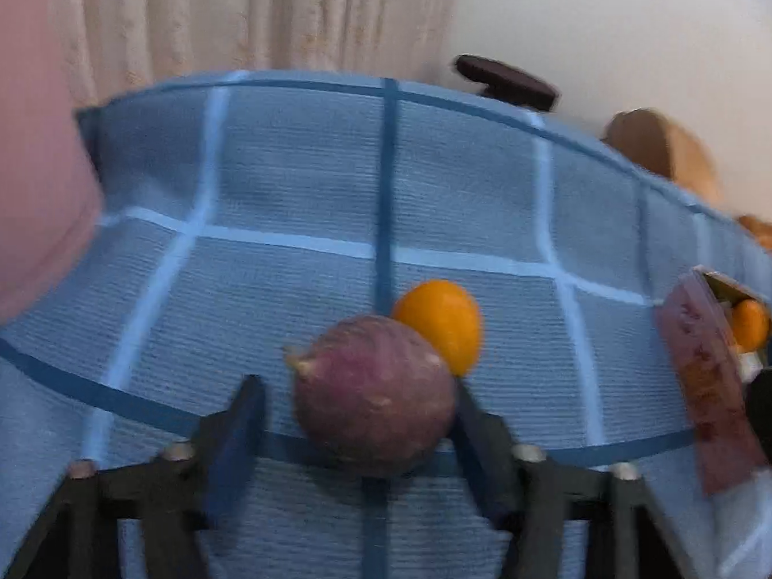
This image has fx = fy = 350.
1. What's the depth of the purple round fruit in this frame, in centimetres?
8.5 centimeters
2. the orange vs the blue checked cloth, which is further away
the blue checked cloth
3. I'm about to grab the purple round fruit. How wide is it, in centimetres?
4.3 centimeters
